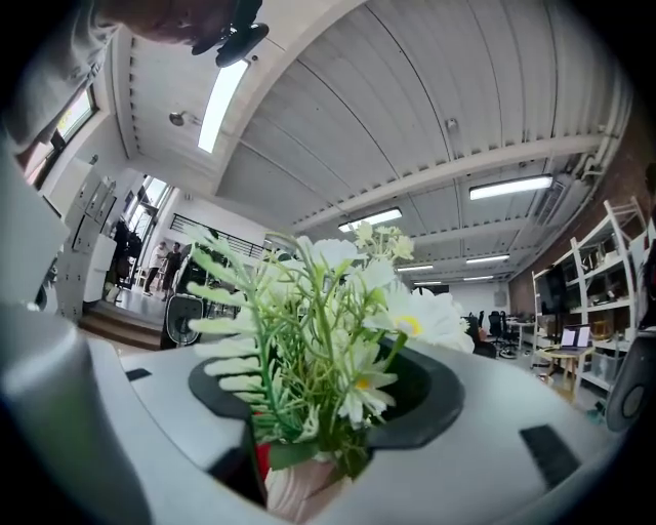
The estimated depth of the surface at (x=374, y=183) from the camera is 2.17 m.
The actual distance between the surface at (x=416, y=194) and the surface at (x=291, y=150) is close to 2.00 m.
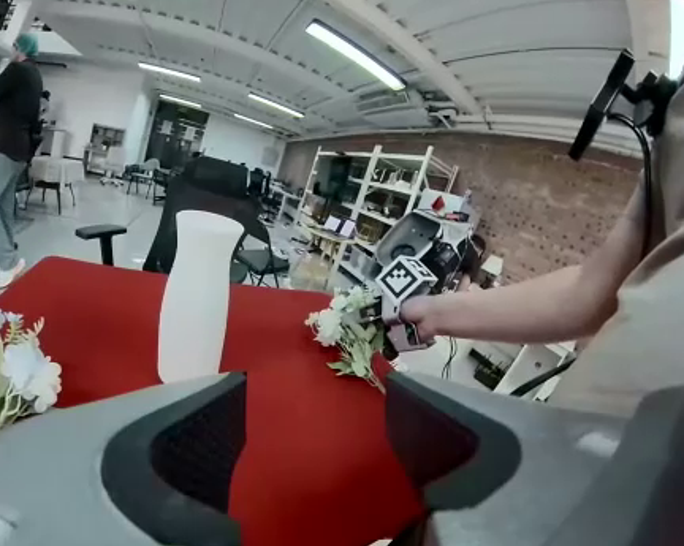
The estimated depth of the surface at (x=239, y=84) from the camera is 3.98 m.
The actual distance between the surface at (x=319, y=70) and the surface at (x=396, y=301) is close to 4.08 m.
